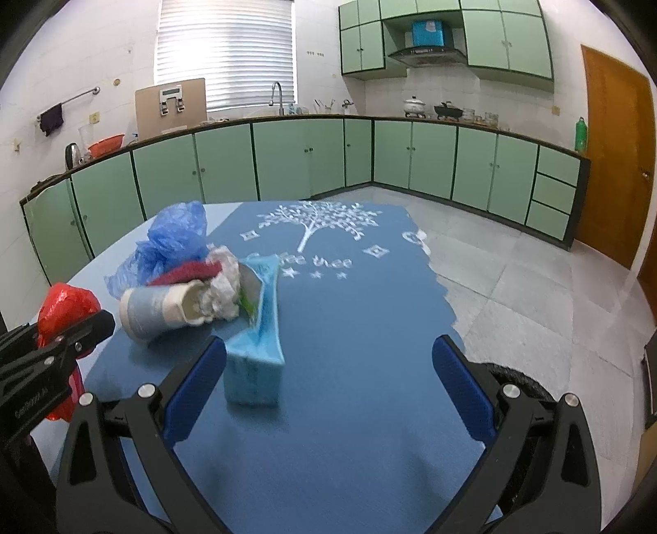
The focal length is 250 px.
Q: How far does the camera sit from the surface at (x=513, y=357)? Measure in m. Roughly is fine.
A: 0.7 metres
Q: I'd like the distance from the camera to the surface at (x=140, y=163). Measure in m. Roughly is fine.
A: 1.1 metres
Q: Compare the surface at (x=370, y=327) with the surface at (x=285, y=125): which one is closer to the camera?
A: The surface at (x=370, y=327)
Q: Depth reading at the surface at (x=348, y=139)? Measure in m. Roughly is fine.
A: 2.2 metres
Q: What depth does the camera see the surface at (x=301, y=162) at? Measure in m. Roughly is fine.
A: 1.9 metres
Q: Quick one: depth of the surface at (x=295, y=126)? Measure in m. Roughly is fine.
A: 1.7 metres
Q: how far away is the surface at (x=370, y=327) from the surface at (x=348, y=139)
Measure in m. Roughly is fine.
A: 2.3 metres
